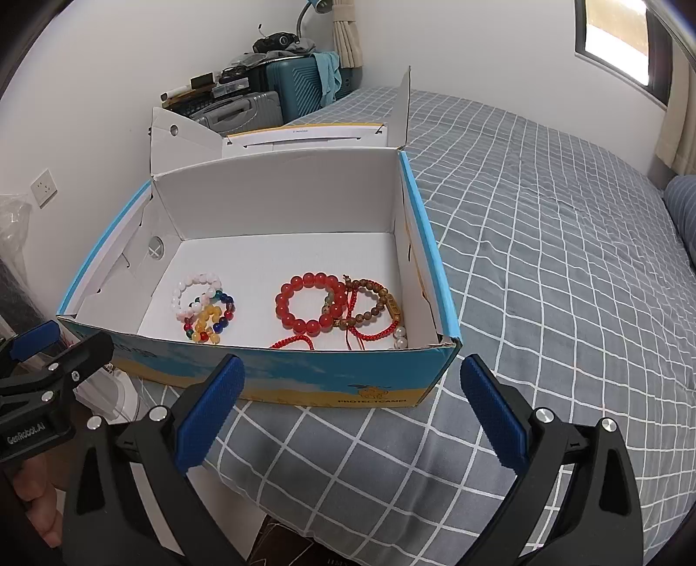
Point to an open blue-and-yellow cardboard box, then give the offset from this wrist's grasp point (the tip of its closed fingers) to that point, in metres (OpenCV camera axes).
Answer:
(304, 383), offset (-0.033, 0.026, 0.029)

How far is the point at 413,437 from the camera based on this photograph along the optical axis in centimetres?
18.5

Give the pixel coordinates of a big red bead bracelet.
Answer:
(311, 301)

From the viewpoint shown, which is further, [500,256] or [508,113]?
[508,113]

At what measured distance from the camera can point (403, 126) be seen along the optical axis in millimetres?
261

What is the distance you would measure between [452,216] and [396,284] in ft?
0.558

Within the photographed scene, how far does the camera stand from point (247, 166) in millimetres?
275

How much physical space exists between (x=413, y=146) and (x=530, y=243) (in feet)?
1.380

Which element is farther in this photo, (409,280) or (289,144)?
(289,144)

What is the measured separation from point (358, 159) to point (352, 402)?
240 mm

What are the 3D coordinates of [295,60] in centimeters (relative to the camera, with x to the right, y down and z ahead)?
(-22.9, -85.5, 74.1)

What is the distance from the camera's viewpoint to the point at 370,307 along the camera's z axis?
0.272 metres

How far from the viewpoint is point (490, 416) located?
0.078 metres

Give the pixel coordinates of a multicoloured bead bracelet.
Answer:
(211, 318)

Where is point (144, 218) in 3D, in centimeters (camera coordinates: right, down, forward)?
(-27.6, -8.6, 26.4)

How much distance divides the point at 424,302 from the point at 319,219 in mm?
209

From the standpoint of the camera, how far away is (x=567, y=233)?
368mm

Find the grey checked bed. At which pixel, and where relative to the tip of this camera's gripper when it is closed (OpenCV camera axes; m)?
[543,244], offset (0.296, -0.098, 0.213)

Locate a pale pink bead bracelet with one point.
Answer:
(191,290)

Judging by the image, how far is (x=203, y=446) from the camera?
66 millimetres

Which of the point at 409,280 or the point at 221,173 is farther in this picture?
the point at 221,173

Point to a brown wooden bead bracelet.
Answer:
[369, 301]

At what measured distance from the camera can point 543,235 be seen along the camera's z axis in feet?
1.179
